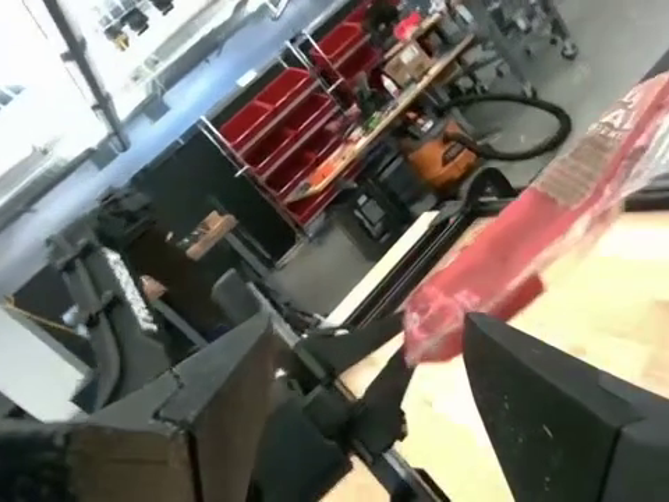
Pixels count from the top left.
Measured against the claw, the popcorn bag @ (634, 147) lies right.
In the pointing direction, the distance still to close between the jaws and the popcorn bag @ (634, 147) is 0.021 m.
